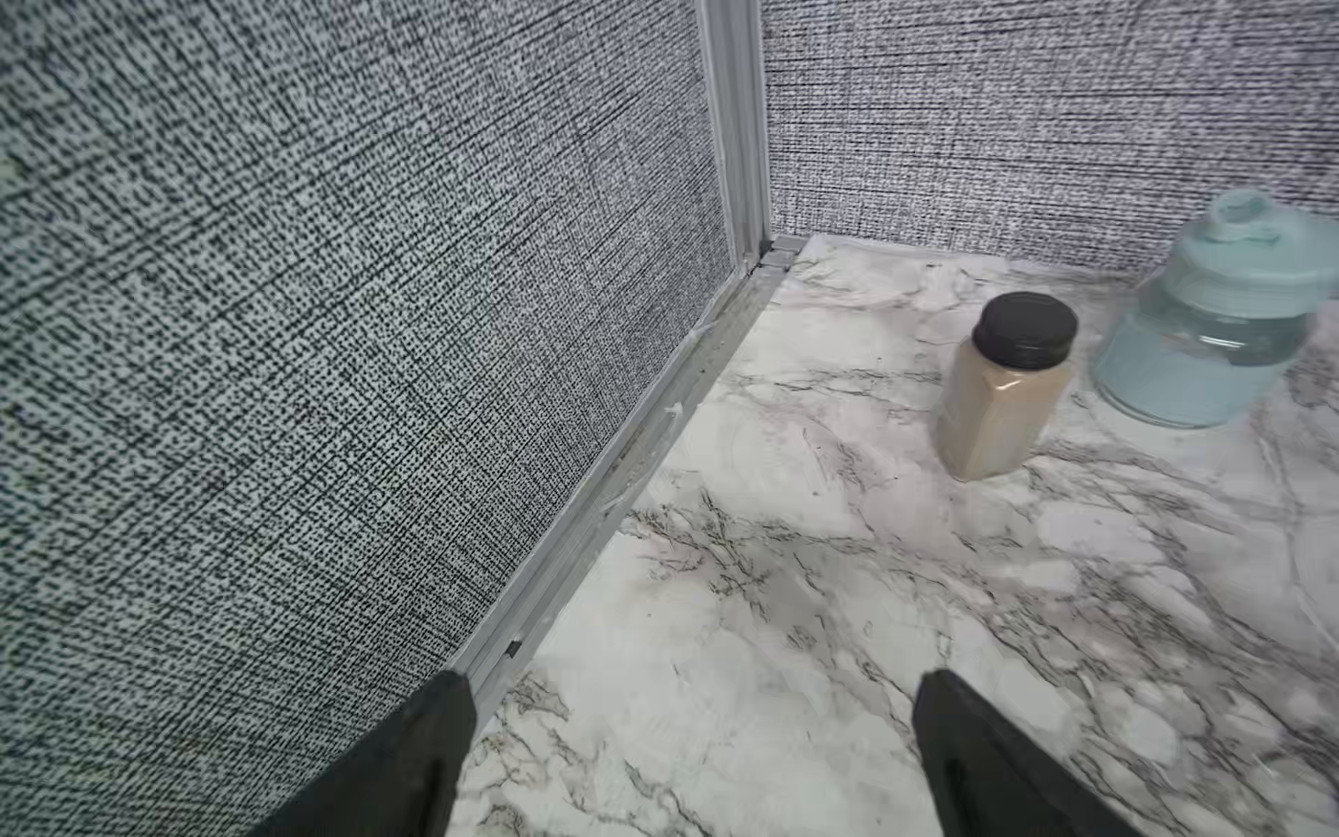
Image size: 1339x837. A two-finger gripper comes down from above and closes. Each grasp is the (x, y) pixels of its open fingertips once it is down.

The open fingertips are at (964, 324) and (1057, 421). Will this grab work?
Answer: Yes

